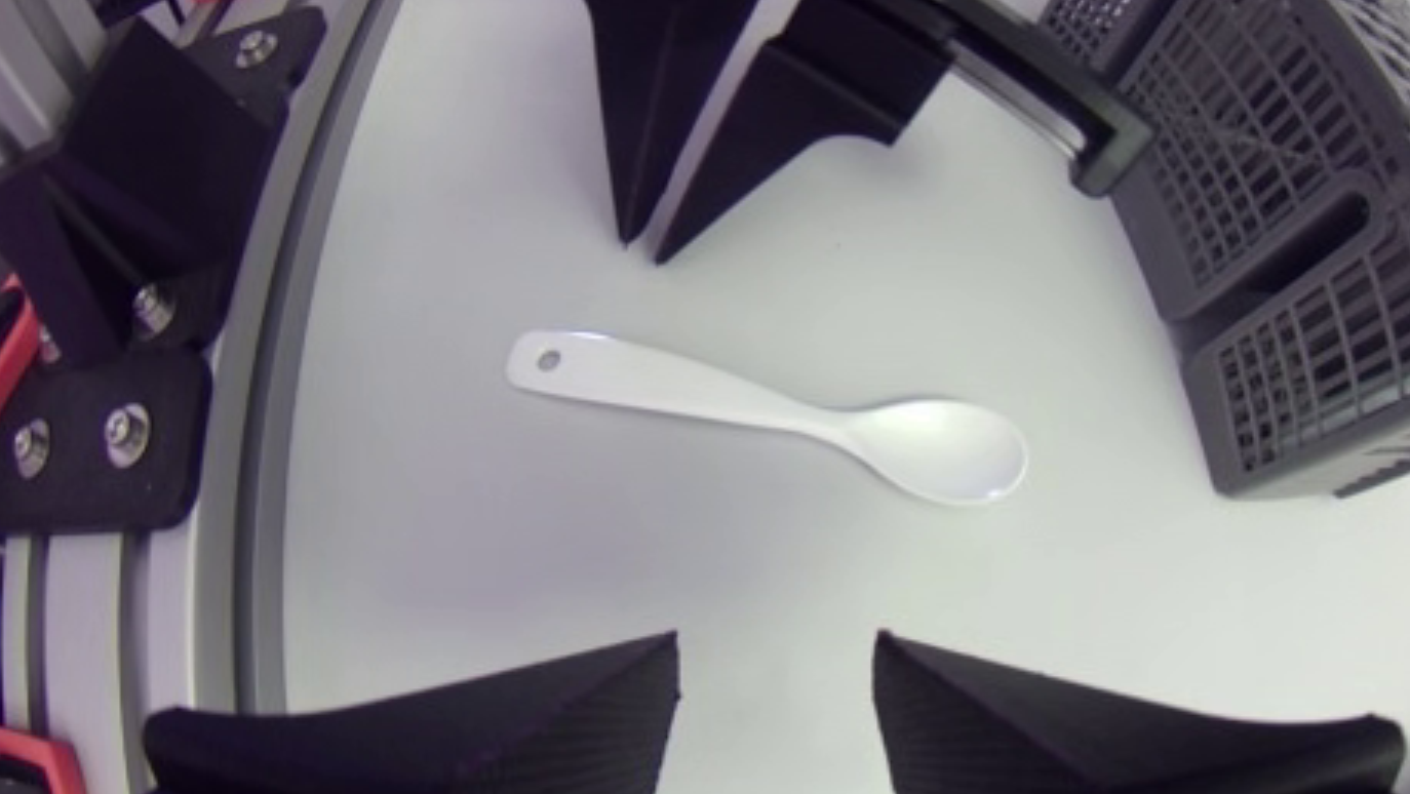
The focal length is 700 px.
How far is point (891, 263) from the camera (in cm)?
19.6
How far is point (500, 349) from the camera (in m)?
0.168
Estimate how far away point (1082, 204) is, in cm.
22.0
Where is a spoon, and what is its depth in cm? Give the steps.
Position in the image: (783, 426)
Endpoints: (505, 369), (1026, 466)
Size in the image = √((1026 - 505)² + (466 - 369)²) = 530 px
True size ≈ 13.9 cm
Distance from the camera = focal length · true size / size in the image = 700 · 13.9 / 530 = 18.4 cm
